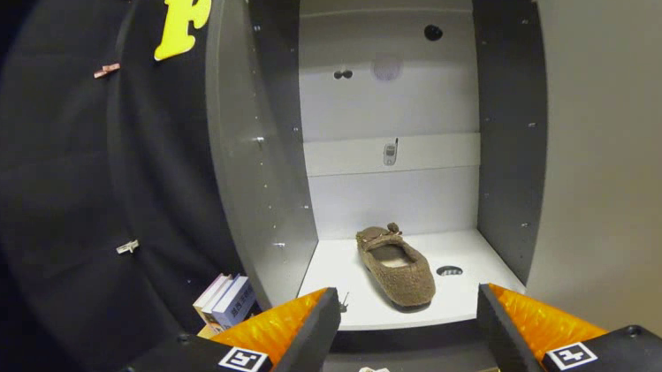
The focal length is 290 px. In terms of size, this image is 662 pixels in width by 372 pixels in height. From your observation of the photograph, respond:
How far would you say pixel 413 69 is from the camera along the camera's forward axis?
0.493 m

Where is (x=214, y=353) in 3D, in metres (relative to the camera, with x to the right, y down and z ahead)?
(-0.047, 0.068, 0.081)

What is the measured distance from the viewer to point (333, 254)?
21.03 inches

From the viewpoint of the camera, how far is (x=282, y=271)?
37.3 cm

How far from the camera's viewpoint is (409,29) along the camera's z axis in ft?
1.542

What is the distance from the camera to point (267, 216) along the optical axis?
362mm

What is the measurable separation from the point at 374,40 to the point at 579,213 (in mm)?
486

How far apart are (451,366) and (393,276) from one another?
26.9 centimetres

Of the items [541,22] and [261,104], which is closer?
[541,22]

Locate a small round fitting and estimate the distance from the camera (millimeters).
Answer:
(448, 271), 417 millimeters

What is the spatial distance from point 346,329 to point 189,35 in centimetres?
101.4

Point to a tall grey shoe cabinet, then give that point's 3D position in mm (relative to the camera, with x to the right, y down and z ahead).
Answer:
(253,131), at (-99, -74, 344)

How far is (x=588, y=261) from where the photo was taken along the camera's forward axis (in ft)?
0.628

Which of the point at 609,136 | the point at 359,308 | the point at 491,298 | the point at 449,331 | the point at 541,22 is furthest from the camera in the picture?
the point at 449,331

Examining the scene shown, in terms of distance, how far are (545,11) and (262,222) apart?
442 mm

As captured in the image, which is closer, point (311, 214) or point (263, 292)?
point (263, 292)

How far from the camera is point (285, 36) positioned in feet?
1.455

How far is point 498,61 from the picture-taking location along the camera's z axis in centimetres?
36.5

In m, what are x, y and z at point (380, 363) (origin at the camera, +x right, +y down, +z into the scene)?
(0.062, 0.377, 0.435)
